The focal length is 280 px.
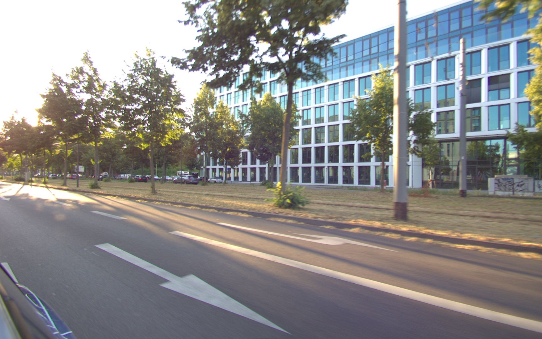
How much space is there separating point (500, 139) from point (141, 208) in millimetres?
41032

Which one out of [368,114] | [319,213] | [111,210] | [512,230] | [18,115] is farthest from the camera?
[18,115]

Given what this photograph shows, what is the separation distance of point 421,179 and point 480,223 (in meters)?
36.7

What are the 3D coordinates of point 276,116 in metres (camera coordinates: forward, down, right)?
(24.72, -4.42, 0.84)

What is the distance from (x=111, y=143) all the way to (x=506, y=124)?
5911 centimetres

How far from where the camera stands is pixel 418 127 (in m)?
17.4

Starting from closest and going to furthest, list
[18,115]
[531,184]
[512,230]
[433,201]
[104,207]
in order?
[512,230] < [104,207] < [433,201] < [531,184] < [18,115]

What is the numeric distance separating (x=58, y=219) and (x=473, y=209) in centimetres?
1478

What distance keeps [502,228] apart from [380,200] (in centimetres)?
792

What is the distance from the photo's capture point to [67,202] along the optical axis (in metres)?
15.0

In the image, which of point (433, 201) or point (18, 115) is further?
point (18, 115)

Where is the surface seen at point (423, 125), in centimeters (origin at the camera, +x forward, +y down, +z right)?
(1722, -258, 954)

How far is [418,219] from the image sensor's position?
24.6ft

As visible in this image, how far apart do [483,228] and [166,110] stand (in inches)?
577

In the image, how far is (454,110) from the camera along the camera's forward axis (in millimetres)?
36051

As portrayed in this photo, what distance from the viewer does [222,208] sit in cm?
1031

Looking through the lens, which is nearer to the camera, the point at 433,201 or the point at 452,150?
the point at 433,201

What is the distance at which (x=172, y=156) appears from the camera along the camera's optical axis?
198 feet

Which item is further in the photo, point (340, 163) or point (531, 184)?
point (340, 163)

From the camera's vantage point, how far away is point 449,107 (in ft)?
118

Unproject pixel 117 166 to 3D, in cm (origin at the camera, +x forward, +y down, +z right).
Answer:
(7146, -60, -3782)

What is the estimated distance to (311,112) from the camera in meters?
50.1

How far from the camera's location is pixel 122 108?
51.7ft
